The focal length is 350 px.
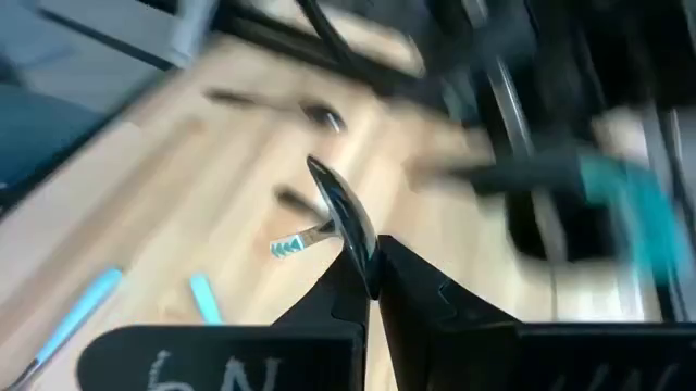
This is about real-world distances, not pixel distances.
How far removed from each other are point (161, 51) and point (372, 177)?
0.390 m

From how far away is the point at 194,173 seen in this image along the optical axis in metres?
0.428

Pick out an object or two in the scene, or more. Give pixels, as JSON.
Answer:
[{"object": "spoon", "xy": [339, 213]}]

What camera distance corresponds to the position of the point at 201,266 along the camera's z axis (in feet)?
1.196

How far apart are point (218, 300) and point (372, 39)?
54.7 cm

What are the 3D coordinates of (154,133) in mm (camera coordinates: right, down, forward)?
(-246, -76, 453)

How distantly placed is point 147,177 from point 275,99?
212 mm

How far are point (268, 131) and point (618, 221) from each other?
0.412 m

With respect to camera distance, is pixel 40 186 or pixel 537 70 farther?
pixel 40 186

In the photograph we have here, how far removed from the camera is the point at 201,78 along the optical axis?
1.730 feet

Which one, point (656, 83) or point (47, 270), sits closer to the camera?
point (656, 83)

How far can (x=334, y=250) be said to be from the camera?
403 millimetres

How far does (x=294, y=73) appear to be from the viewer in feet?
1.886

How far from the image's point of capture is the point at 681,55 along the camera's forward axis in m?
0.146

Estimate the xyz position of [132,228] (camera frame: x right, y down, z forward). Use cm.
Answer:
(-22.8, 3.9, 37.4)

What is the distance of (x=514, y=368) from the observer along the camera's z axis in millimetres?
34

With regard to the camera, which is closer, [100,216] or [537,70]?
[537,70]

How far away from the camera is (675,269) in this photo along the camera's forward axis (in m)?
0.453
